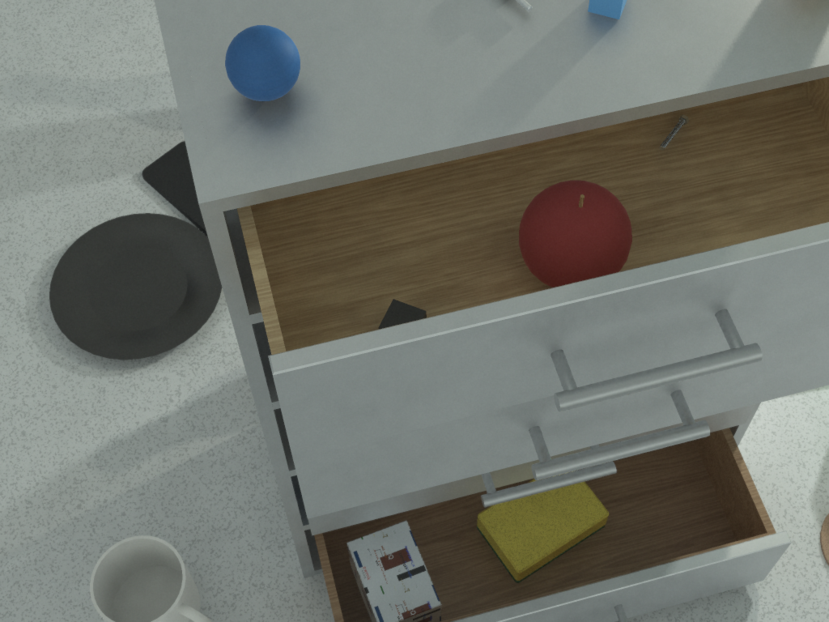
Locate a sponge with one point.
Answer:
[541,526]

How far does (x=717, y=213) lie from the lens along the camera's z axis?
0.807m

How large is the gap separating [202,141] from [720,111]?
1.243ft

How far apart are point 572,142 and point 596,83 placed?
0.135 metres

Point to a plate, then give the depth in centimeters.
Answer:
(135, 286), 139.3 centimeters

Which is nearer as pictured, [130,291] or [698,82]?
[698,82]

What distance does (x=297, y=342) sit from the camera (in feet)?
2.493

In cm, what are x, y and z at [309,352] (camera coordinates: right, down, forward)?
(-5.5, 2.2, 63.1)

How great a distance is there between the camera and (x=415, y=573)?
44.27 inches

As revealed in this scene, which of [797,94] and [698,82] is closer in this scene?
[698,82]

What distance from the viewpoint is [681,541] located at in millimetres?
1216

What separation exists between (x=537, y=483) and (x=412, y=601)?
0.563 ft

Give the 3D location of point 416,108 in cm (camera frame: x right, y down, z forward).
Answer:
(0.1, -11.8, 69.7)

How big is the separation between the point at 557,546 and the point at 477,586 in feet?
0.296

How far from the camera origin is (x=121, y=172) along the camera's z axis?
1483mm

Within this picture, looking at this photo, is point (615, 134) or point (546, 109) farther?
point (615, 134)

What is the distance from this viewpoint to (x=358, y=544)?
114.0cm

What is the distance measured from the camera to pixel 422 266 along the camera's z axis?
788mm

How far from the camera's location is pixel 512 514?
1197 millimetres
